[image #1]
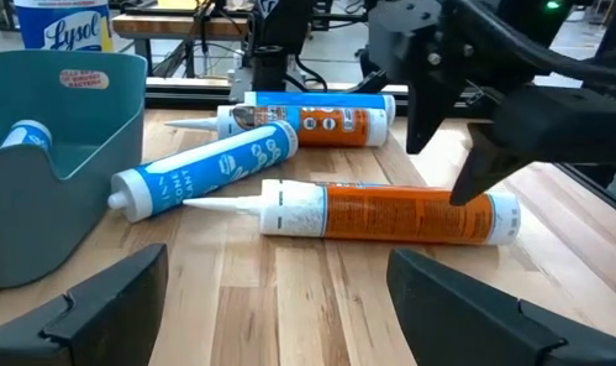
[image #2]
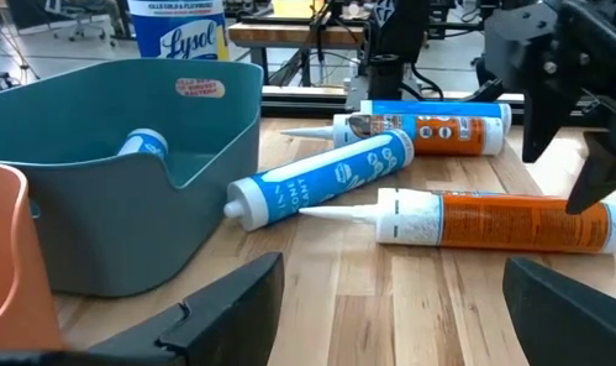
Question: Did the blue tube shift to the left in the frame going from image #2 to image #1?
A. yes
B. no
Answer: A. yes

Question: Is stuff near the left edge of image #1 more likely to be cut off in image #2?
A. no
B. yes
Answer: A. no

